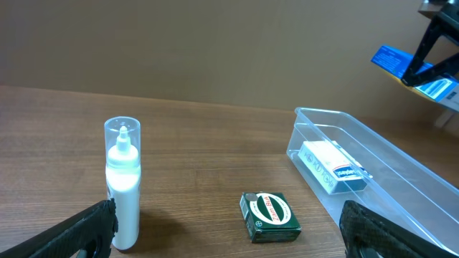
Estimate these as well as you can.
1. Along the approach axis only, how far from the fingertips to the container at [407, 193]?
Approximately 0.211 m.
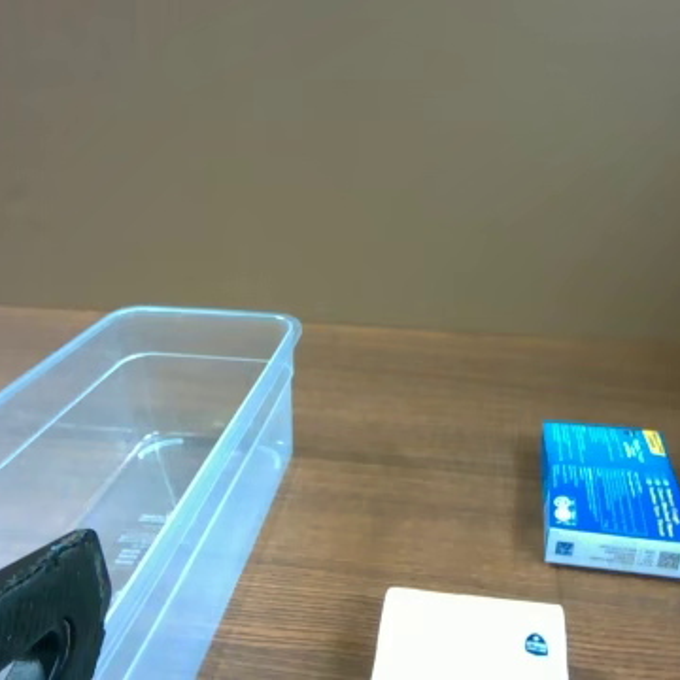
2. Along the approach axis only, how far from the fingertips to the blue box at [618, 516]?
Approximately 0.201 m.
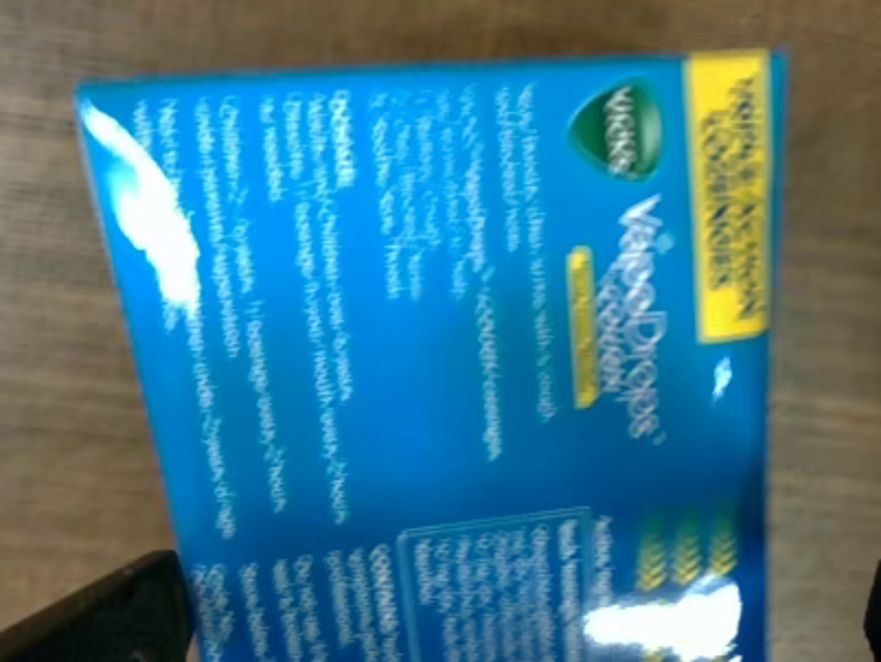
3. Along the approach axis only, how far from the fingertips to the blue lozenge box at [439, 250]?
Approximately 0.008 m.
